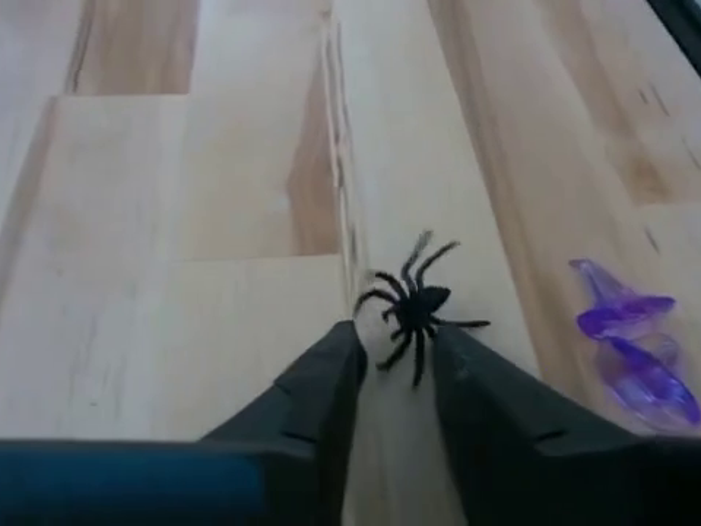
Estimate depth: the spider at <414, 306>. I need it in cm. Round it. 12 centimetres
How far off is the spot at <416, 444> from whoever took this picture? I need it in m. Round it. 0.10 metres
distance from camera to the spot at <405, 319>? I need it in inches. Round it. 5 inches
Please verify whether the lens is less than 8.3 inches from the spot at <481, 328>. Yes
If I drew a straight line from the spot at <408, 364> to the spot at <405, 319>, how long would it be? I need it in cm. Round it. 1 centimetre
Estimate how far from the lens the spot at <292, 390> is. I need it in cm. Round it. 7 centimetres
